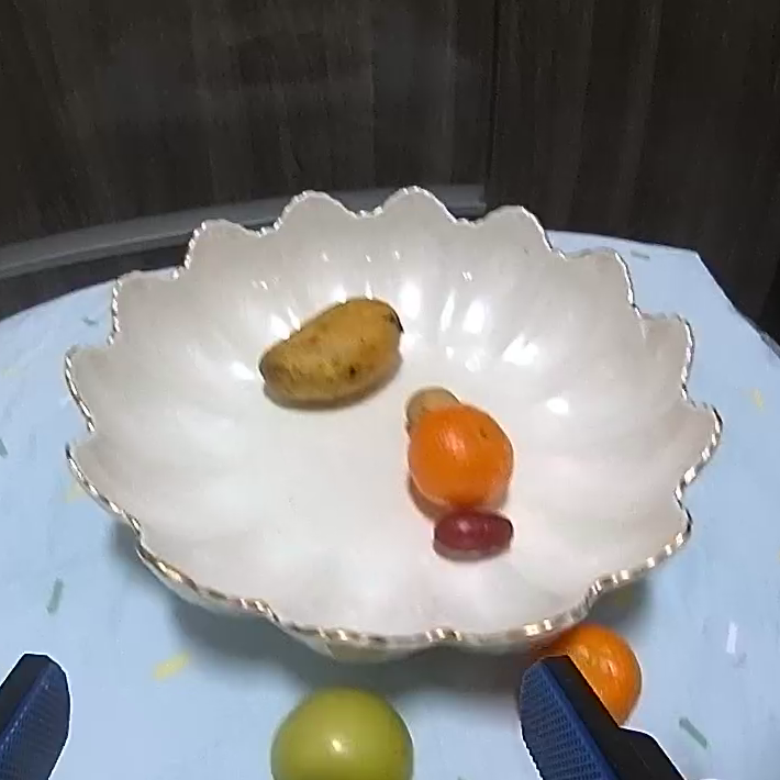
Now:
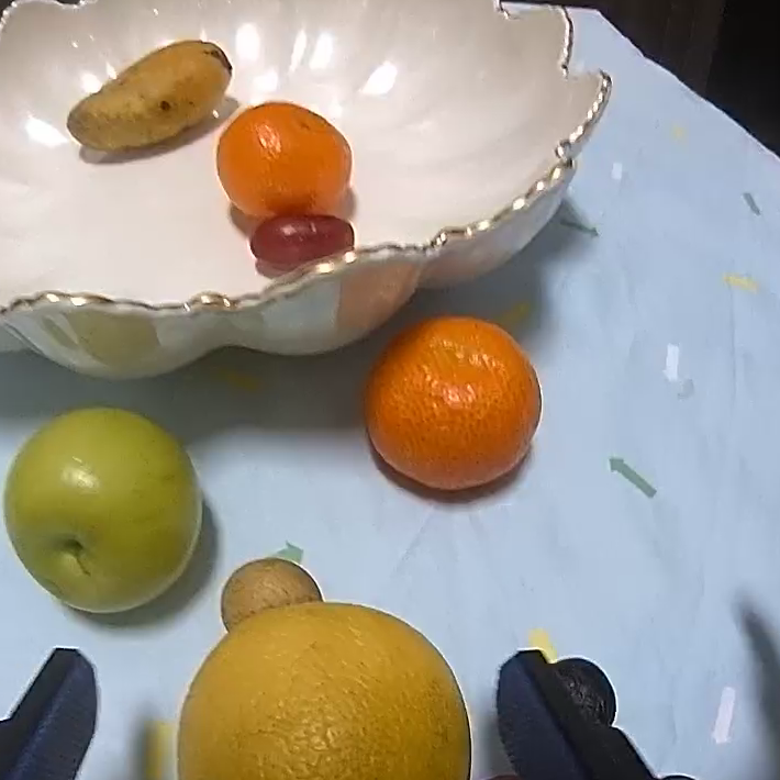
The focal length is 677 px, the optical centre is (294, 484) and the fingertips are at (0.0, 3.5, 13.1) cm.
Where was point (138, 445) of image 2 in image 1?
[381, 727]
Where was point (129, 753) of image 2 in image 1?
out of view
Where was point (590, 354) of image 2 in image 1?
[675, 631]
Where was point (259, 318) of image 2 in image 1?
[466, 641]
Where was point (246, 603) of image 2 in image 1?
out of view
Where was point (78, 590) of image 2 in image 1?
out of view
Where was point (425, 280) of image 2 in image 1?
[582, 619]
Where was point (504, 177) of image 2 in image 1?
[628, 483]
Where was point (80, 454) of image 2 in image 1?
[339, 731]
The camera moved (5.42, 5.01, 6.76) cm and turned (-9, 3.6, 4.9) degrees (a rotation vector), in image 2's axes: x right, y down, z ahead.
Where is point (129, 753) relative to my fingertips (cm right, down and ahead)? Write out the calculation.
In image 1: out of view, so can't triangulate
Estimated depth: about 14.5 cm
Right of the camera: about -3.8 cm
Down from the camera: about 6.2 cm
Offset = (right, down, depth) - fingertips = (-3.8, 6.2, 14.5) - (0.0, 3.5, 13.1) = (-3.8, 2.7, 1.4) cm
Between the fingers? no
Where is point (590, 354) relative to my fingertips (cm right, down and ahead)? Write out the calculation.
In image 1: (675, 631)
Lens distortion: too large to triangulate
Estimated depth: about 19.6 cm
Right of the camera: about 9.3 cm
Down from the camera: about -4.1 cm
Offset = (right, down, depth) - fingertips = (9.3, -4.1, 19.6) - (0.0, 3.5, 13.1) = (9.3, -7.6, 6.5) cm
Between the fingers? no
